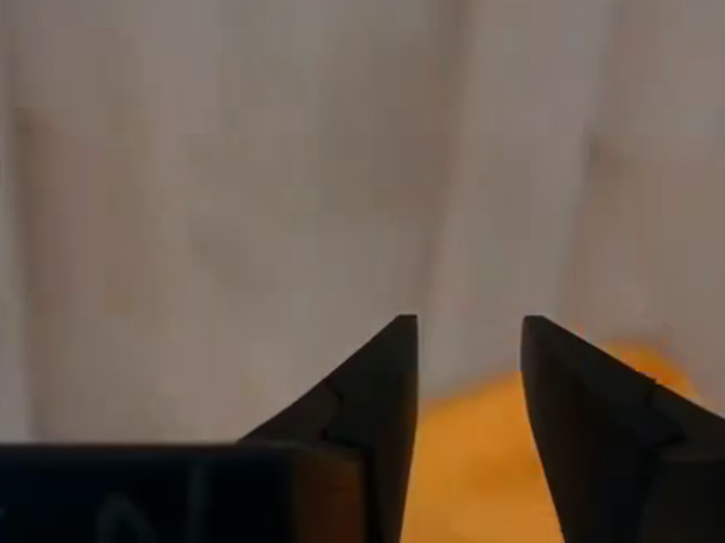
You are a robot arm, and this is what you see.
Measured only along the gripper's pointing direction, how far away from the fingertips is the orange cloth seen at <473, 469> in m? Number only.
0.080

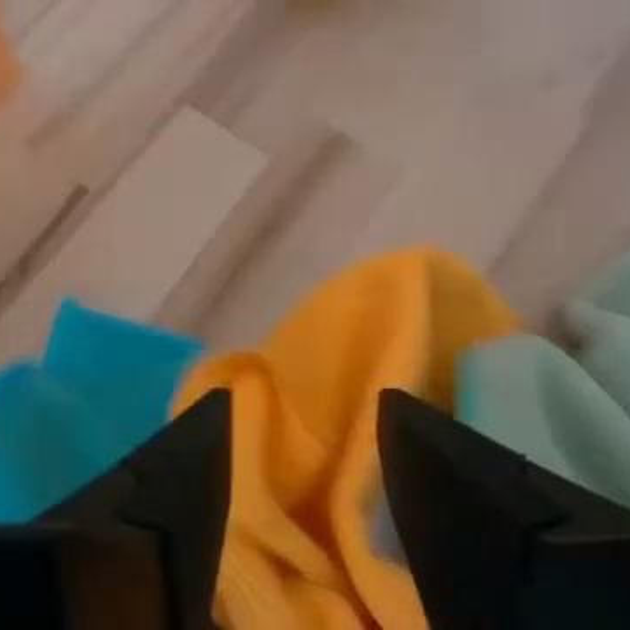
Measured only along the gripper's pointing direction, how far away from the fingertips is the orange towel seen at <301, 438> in m? Number only.
0.047

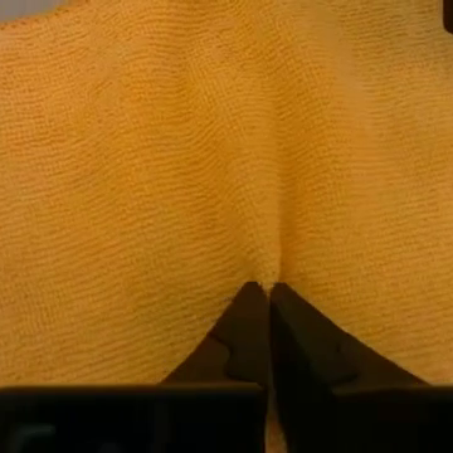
Measured only along the gripper's pointing direction, how far away from the fingertips is the towel seen at <268, 269> in m? Number only.
0.006

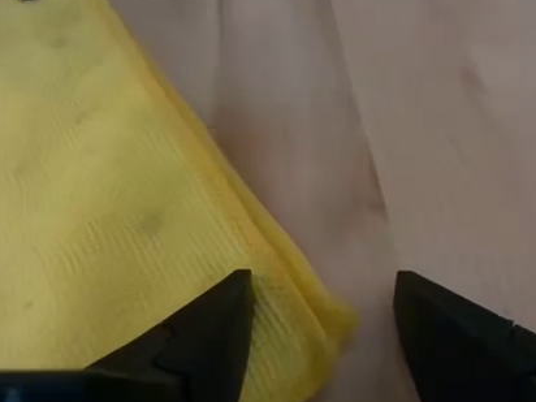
Measured only along the gripper's pointing direction, how far away from the fingertips is the yellow towel seen at <44, 206> in m? Number only.
0.017

